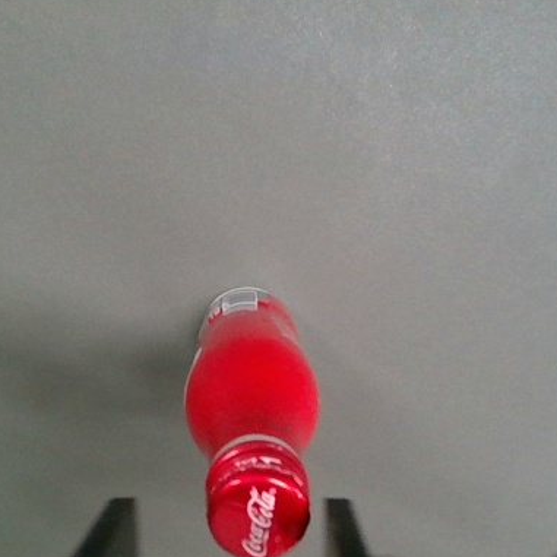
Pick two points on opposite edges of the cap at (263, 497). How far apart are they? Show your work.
Physical size ≈ 2.6 cm
Edges: (208, 497), (309, 497)
Size in the image = 309 − 208 = 101 px
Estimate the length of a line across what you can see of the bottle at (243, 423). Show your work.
Physical size ≈ 4.4 cm
Edges: (187, 423), (316, 423)
Size in the image = 316 − 187 = 129 px
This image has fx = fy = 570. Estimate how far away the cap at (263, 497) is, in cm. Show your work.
Distance = focal length × physical size ÷ size in the image = 570 × 2.6 ÷ 101 = 14.7 cm
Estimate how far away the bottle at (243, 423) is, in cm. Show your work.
Distance = focal length × physical size ÷ size in the image = 570 × 4.4 ÷ 129 = 19.4 cm
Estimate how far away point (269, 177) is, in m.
0.298
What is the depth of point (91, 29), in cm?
27.5
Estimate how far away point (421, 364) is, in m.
0.331
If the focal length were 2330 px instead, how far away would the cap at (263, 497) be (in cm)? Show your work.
Distance = focal length × physical size ÷ size in the image = 2330 × 2.6 ÷ 101 = 60.0 cm
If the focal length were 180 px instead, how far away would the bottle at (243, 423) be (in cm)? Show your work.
Distance = focal length × physical size ÷ size in the image = 180 × 4.4 ÷ 129 = 6.1 cm
